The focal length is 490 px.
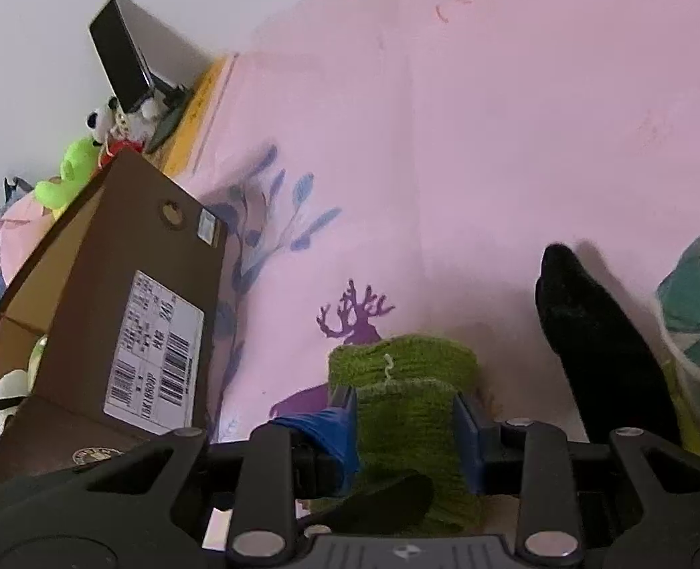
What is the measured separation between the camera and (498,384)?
0.603 feet

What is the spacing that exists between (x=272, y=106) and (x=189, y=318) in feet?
0.778

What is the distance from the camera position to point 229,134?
493 mm

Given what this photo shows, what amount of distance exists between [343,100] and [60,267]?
0.310 m

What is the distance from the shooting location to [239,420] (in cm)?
27.0

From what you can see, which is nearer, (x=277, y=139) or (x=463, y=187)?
(x=463, y=187)

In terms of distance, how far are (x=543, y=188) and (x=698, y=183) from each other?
72 mm

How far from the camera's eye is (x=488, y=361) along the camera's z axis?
19.2 centimetres

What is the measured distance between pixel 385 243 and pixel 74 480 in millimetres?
212

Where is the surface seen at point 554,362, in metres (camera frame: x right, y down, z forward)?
(0.075, 0.029, 0.173)

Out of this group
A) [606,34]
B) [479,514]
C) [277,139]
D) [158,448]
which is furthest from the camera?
[277,139]

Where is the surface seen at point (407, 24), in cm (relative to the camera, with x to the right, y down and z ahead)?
(4.3, -21.5, 37.2)

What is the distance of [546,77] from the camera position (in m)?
0.241

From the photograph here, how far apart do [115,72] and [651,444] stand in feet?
2.406

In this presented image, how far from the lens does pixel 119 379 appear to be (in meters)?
0.257

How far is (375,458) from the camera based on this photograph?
13.8 centimetres

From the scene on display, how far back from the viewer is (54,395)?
8.62 inches

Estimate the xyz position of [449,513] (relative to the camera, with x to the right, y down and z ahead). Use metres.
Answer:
(0.027, 0.066, 0.132)

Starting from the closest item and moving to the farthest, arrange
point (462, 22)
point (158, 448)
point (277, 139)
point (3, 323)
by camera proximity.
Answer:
1. point (158, 448)
2. point (462, 22)
3. point (277, 139)
4. point (3, 323)

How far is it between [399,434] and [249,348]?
17.1cm

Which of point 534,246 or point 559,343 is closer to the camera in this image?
point 559,343

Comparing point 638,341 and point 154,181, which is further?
point 154,181

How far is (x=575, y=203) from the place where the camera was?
19.6cm
